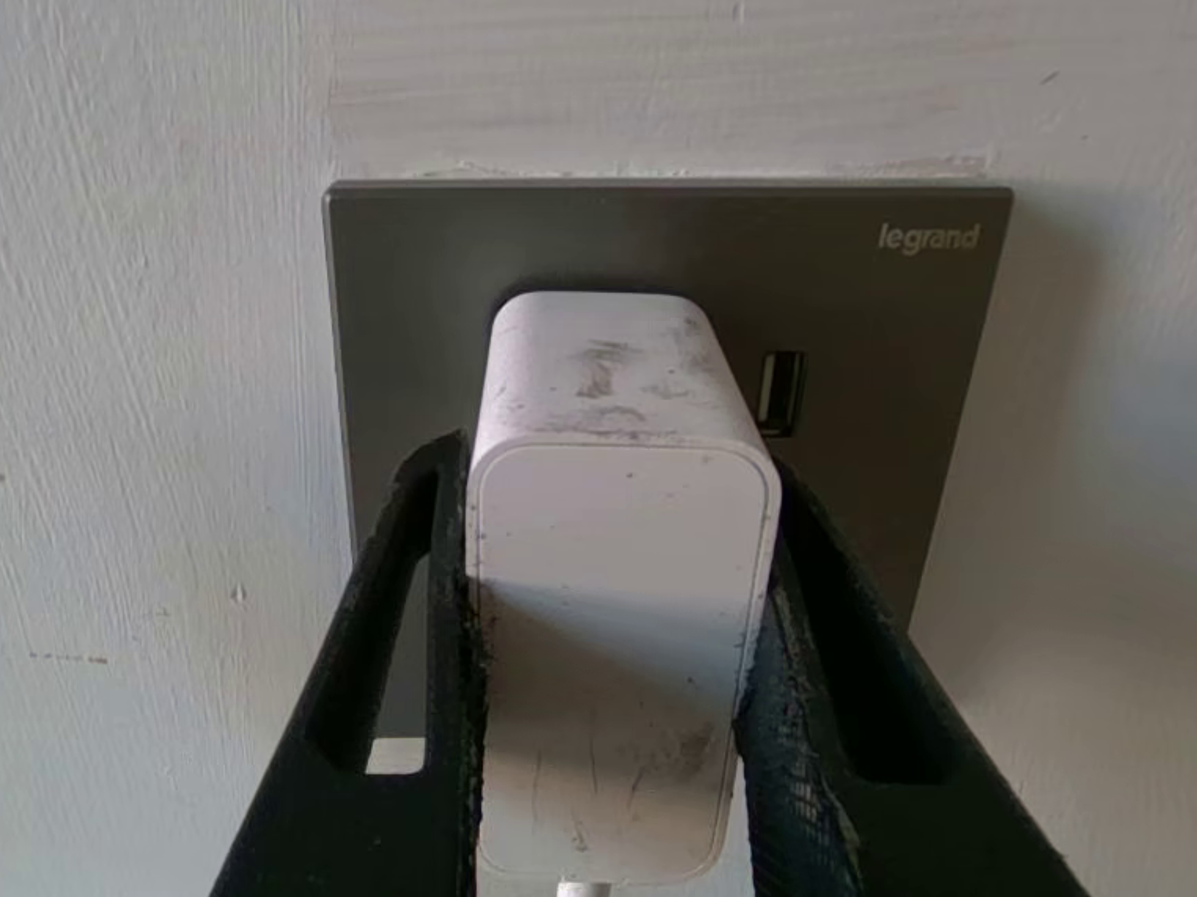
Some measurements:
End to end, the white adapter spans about 7 centimetres.
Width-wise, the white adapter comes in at 3 centimetres.
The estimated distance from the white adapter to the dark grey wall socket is 7 centimetres.
